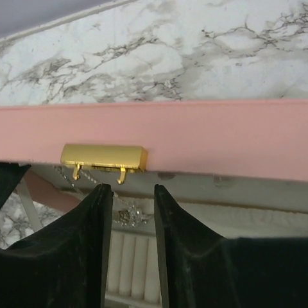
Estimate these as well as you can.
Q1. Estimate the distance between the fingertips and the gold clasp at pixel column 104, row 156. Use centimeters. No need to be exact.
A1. about 5 centimeters

